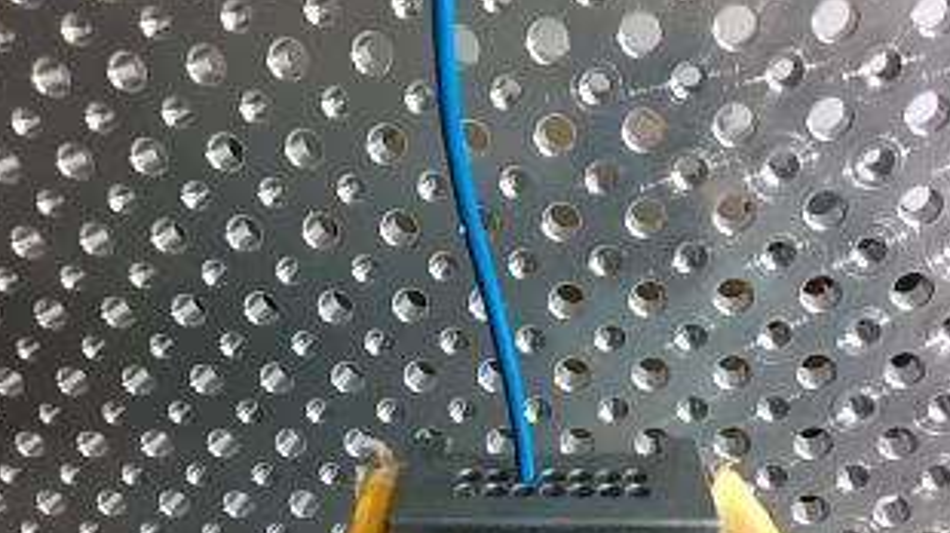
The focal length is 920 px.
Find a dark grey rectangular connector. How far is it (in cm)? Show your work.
Pixel: (602, 528)
Endpoints: (390, 519), (715, 519)
Size in the image = 715 - 390 = 325 px
Actual size ≈ 4.0 cm
Depth = focal length · actual size / size in the image = 920 · 4.0 / 325 = 11.3 cm
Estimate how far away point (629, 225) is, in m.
0.218
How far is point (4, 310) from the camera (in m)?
0.252
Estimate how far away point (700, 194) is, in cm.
21.2
